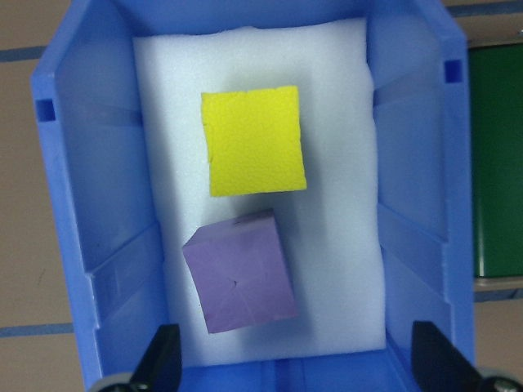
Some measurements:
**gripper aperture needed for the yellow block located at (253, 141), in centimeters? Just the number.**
5.4

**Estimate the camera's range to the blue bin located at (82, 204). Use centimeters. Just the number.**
19.5

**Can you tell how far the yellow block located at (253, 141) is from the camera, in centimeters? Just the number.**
21.9

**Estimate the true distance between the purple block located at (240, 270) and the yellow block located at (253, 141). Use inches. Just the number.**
3.2

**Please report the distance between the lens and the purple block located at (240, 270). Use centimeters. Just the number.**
23.5

